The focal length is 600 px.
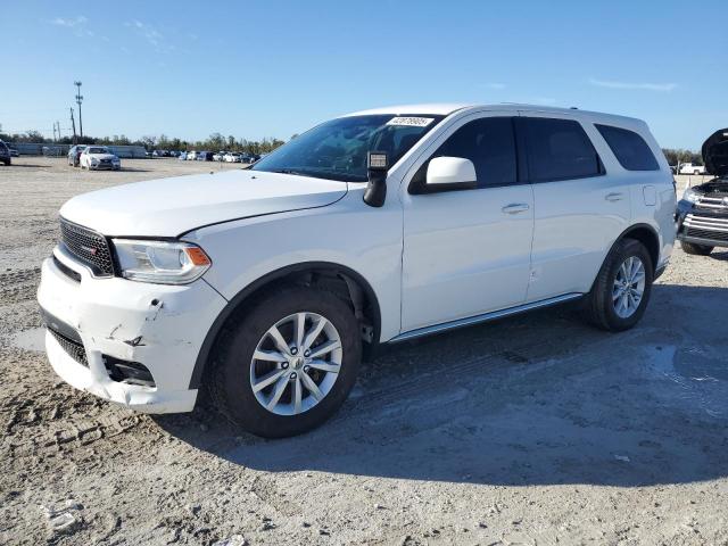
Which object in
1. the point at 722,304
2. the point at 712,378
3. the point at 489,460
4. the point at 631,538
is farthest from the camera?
the point at 722,304

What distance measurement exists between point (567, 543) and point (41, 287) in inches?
121

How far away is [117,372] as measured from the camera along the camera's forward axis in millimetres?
3006

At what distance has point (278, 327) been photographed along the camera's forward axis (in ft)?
10.6

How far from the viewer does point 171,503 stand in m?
2.73

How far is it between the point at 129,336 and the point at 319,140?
2297 millimetres

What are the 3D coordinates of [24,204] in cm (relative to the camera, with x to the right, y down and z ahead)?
(-807, -164, 1427)

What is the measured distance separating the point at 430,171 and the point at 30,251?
6610 mm

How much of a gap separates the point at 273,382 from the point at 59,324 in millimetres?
1167

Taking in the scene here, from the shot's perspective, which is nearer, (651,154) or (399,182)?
(399,182)

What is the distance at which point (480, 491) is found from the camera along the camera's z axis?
2.89 meters

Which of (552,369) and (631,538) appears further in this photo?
(552,369)

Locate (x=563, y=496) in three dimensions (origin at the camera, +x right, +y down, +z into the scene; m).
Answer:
(0.95, 1.07, 2.86)

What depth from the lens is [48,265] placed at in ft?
11.7

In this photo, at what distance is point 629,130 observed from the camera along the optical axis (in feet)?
18.2

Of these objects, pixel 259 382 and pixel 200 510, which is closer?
pixel 200 510

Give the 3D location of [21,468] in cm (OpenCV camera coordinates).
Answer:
(-169, 96, 295)

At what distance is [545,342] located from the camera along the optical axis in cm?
504

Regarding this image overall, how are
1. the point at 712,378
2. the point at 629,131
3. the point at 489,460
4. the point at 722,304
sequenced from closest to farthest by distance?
the point at 489,460 → the point at 712,378 → the point at 629,131 → the point at 722,304

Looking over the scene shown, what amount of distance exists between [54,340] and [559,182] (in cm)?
368

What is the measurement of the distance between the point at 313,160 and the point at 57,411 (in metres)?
2.27

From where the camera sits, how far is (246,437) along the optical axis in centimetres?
334

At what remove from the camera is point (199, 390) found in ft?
10.3
